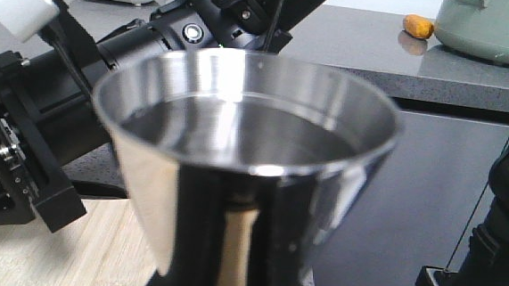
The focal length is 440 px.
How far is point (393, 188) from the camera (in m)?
0.769
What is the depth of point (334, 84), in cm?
10.4
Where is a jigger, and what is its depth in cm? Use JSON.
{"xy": [248, 151], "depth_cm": 11.5}
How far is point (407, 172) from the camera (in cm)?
75.2
